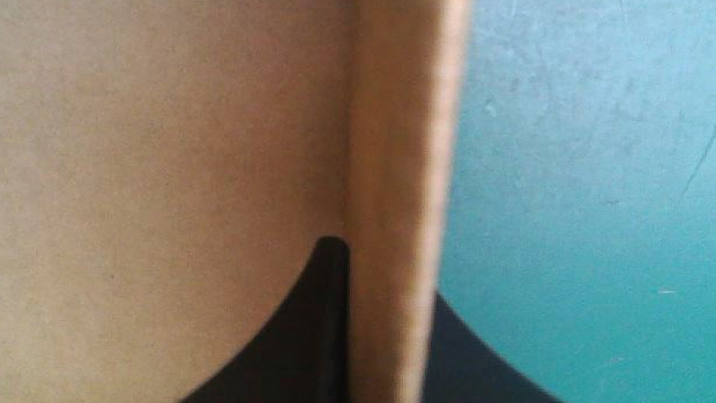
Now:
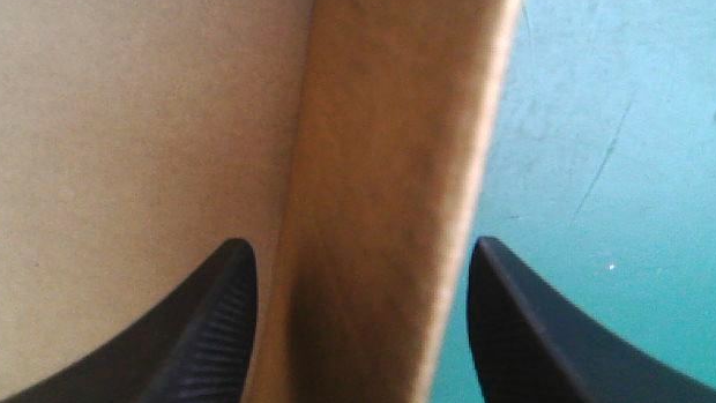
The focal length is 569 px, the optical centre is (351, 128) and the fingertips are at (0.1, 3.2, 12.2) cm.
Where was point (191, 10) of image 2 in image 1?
[230, 16]
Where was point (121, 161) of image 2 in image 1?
[179, 172]
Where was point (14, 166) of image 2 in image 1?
[81, 183]
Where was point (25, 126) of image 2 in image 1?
[88, 144]
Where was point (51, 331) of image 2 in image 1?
[131, 338]
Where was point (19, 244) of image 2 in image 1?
[94, 257]
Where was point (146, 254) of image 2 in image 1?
[213, 262]
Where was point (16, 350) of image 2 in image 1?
[102, 356]
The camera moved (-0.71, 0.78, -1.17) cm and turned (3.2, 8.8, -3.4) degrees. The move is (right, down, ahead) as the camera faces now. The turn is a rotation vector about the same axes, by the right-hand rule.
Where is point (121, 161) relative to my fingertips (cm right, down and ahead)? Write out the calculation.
Same point in image 1: (179, 172)
Lens distortion: small
With the camera's turn undone = (179, 172) rotated by (-3.2, -8.8, 3.4) degrees = (73, 194)
Parallax in x = 73 - 121 = -48 px
Pixels from centre = 73 - 351 = -278 px
Depth = (focal length * move right - pixels from centre * move ahead) / parallax = (569 * (-0.71) - (-278) * (-1.17)) / (-48) = (-403.99 - 325.26) / (-48) = -729.25 / (-48) = 15.2 cm
Right of the camera = (x - centre x) * depth / focal length = (121 - 351) * 15.2 / 569 = -6.1 cm
Down from the camera = (y - centre y) * depth / focal length = (161 - 128) * 15.2 / 569 = 0.9 cm
Offset = (right, down, depth) - fingertips = (-6.1, 0.9, 15.2) - (0.1, 3.2, 12.2) = (-6.2, -2.3, 3.0) cm
If I closed now, would that point be between the fingertips? no
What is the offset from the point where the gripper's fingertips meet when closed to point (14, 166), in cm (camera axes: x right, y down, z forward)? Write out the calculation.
Same point in image 1: (81, 183)
Lens distortion: small
With the camera's turn undone = (81, 183) rotated by (-3.2, -8.8, 3.4) degrees = (-42, 201)
Parallax in x = -42 - 14 = -56 px
Pixels from centre = -42 - 351 = -393 px
Depth = (focal length * move right - pixels from centre * move ahead) / parallax = (569 * (-0.71) - (-393) * (-1.17)) / (-56) = (-403.99 - 459.81) / (-56) = -863.8 / (-56) = 15.4 cm
Right of the camera = (x - centre x) * depth / focal length = (14 - 351) * 15.4 / 569 = -9.1 cm
Down from the camera = (y - centre y) * depth / focal length = (166 - 128) * 15.4 / 569 = 1.0 cm
Offset = (right, down, depth) - fingertips = (-9.1, 1.0, 15.4) - (0.1, 3.2, 12.2) = (-9.2, -2.2, 3.2) cm
If I closed now, would that point be between the fingertips? no
